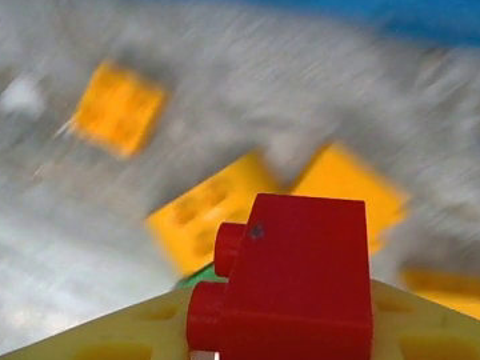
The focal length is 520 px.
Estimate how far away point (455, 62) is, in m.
0.238
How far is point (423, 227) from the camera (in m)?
0.240
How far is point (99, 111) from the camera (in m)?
0.228
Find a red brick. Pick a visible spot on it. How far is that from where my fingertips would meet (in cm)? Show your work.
Where the fingertips would meet: at (275, 309), depth ~ 9.3 cm
Red brick: at (288, 312), depth ~ 6.4 cm
Ahead = object depth - fingertip depth = 6.4 - 9.3 = -2.9 cm
Right of the fingertips ~ 0.1 cm
Down from the fingertips ~ -1.1 cm
Straight-line distance = sqrt(ahead**2 + right**2 + down**2) = sqrt((-2.9)**2 + 0.1**2 + (-1.1)**2) = 3.1 cm
